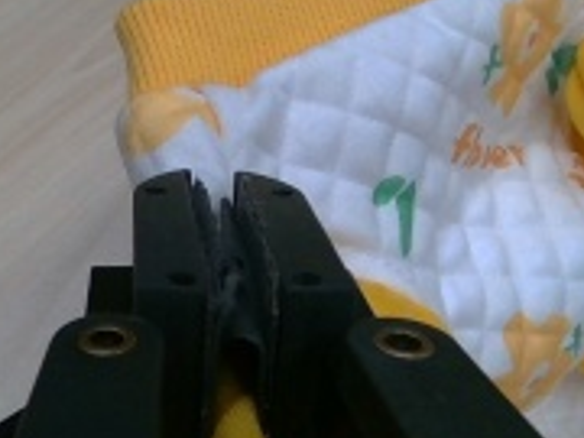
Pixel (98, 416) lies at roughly 0.06 m from the camera.
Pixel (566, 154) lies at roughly 0.18 m from the camera.
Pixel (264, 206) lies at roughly 0.09 m from the camera.
